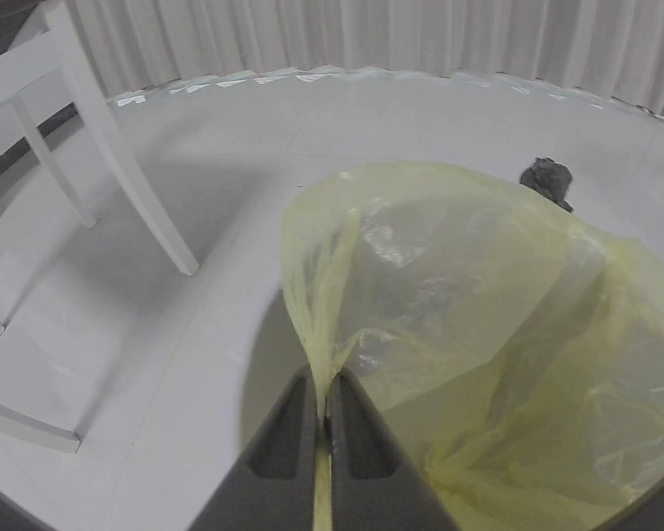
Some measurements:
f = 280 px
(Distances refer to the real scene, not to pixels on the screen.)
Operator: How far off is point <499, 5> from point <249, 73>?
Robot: Point <249, 73> and point <499, 5> are 1.135 m apart.
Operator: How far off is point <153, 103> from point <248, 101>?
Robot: Point <248, 101> and point <153, 103> are 0.619 m apart.
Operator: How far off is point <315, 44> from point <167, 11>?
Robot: Point <167, 11> and point <315, 44> are 0.762 m apart.
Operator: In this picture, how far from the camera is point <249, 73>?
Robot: Measured from the camera, point <249, 73> is 1.114 m away.
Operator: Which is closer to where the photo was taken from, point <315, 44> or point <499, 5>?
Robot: In this photo, of point <315, 44> and point <499, 5>, the one closer to the camera is point <499, 5>.
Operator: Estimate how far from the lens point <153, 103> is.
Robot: The photo places point <153, 103> at a depth of 1.071 m.
